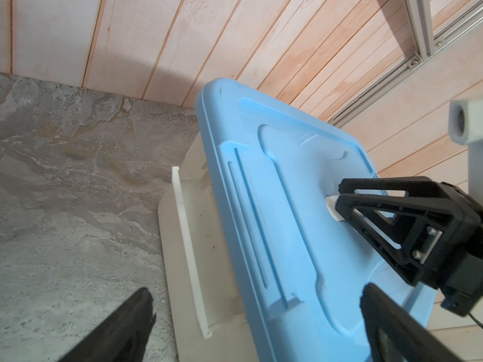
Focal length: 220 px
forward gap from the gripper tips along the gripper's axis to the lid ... 8 centimetres
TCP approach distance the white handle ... 11 centimetres
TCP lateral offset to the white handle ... right 8 centimetres
